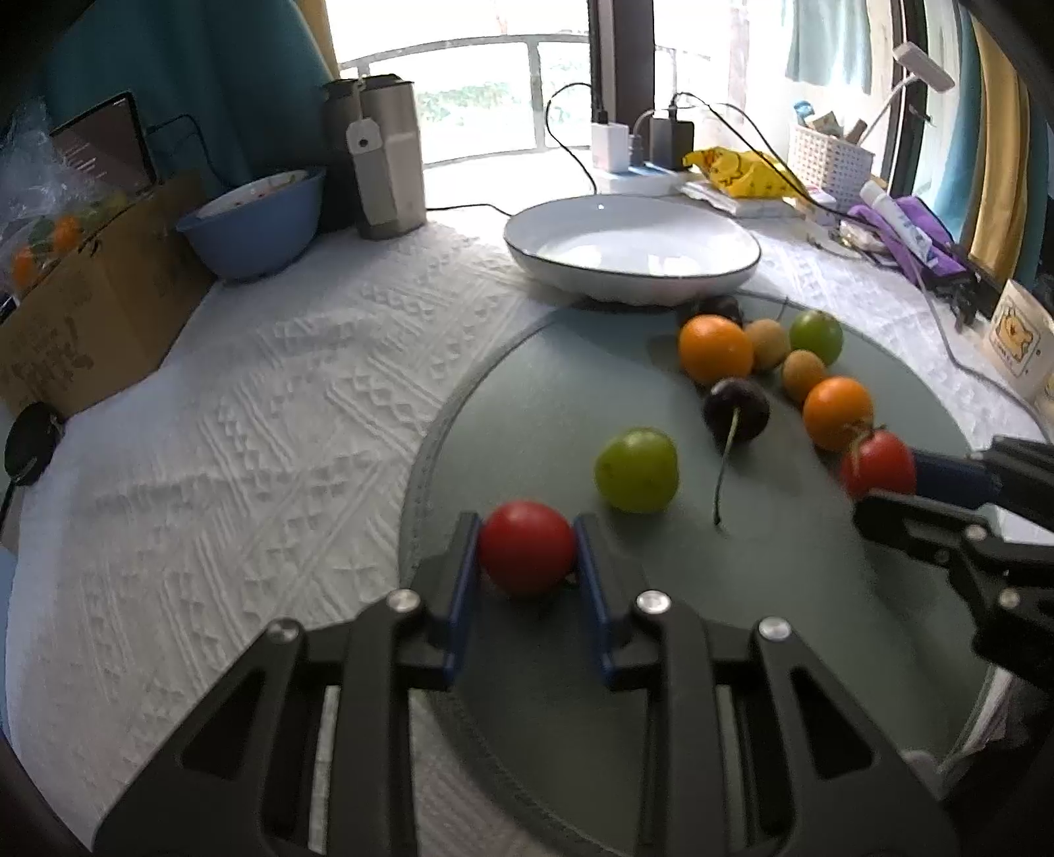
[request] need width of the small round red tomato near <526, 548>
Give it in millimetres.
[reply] 27 millimetres
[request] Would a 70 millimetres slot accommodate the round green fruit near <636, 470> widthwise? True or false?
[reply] true
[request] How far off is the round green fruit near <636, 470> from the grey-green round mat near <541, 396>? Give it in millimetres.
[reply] 68 millimetres
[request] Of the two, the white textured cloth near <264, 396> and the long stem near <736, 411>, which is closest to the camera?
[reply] the long stem
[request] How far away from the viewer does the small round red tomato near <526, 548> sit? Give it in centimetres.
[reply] 10.3 centimetres
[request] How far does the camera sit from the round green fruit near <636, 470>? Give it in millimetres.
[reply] 123 millimetres
